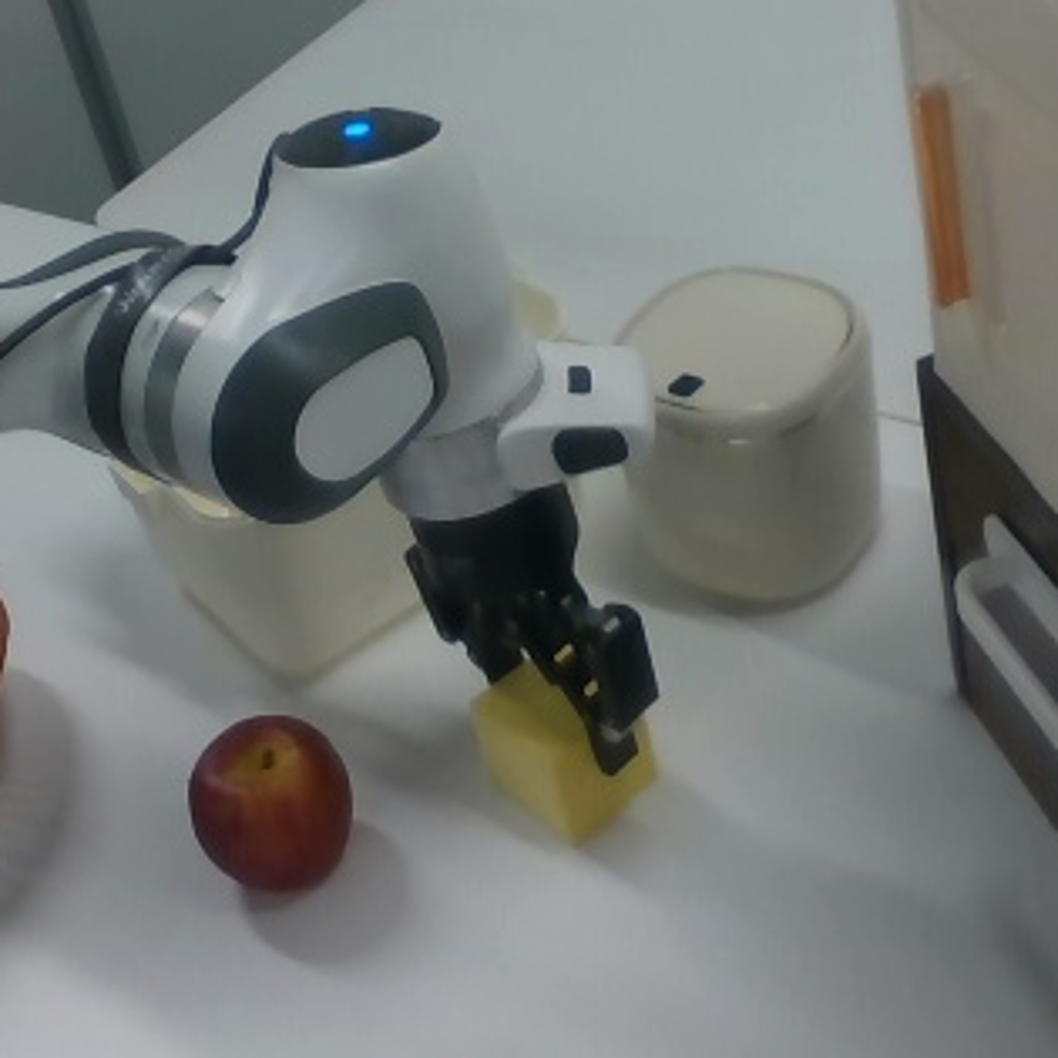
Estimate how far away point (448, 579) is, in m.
0.93
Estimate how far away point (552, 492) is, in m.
0.92
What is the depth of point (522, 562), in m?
0.92
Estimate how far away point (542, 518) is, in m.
0.92
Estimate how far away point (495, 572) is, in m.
0.92
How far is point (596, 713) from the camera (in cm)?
95.5
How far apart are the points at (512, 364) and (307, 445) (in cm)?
12.2
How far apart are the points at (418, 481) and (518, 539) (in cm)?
5.8
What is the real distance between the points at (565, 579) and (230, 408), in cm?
22.4
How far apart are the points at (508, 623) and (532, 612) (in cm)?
1.3
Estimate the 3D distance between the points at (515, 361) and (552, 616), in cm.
13.3
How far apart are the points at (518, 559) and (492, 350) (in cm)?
10.8
